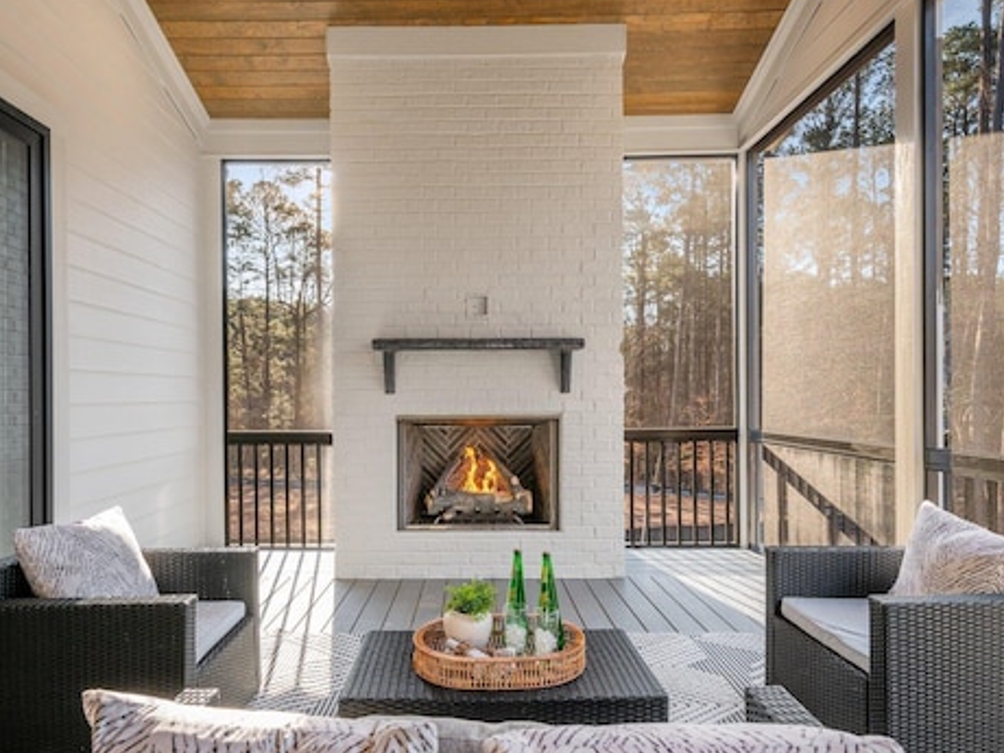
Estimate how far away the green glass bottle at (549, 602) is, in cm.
223.4
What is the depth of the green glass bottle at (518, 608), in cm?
222.1
